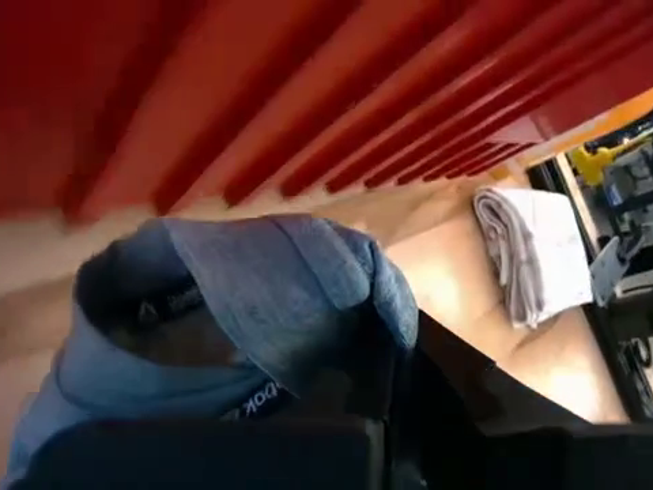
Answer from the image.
| the spot at pixel x=253, y=463 distance from lens | 36 mm. |
| the spot at pixel x=574, y=263 range from camera | 495 mm. |
| the spot at pixel x=426, y=213 camera distance | 385 mm. |
| estimated 3D distance, the spot at pixel x=426, y=213 to the spot at pixel x=253, y=463 | 364 mm. |
